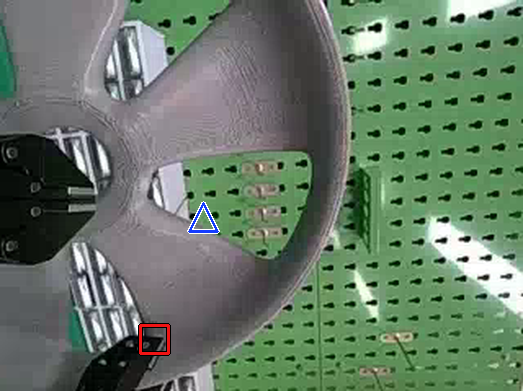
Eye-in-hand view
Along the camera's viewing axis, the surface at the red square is 224 mm out.
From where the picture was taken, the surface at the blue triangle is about 784 mm away.
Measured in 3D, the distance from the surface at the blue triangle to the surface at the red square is 565 mm.
